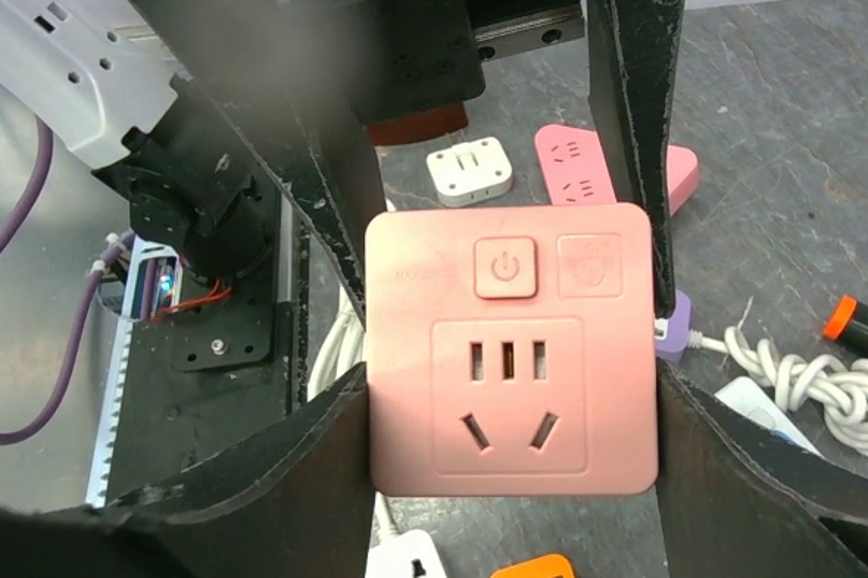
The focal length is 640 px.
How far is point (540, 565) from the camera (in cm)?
35.6
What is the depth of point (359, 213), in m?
0.158
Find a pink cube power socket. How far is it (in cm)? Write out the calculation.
Position in the image: (511, 371)
Edges: (507, 208), (513, 495)
Span in the image = √((513 - 507)² + (495 - 208)²) = 287 px
Real span ≈ 5.8 cm
Depth = focal length × real span / span in the image = 640 × 5.8 / 287 = 12.9 cm
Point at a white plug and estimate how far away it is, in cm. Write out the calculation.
Position in the image: (468, 166)
Edges: (435, 182), (508, 160)
Span in the image = √((508 - 435)² + (182 - 160)²) = 76 px
Real span ≈ 6.4 cm
Depth = focal length × real span / span in the image = 640 × 6.4 / 76 = 53.9 cm
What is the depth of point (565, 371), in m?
0.127
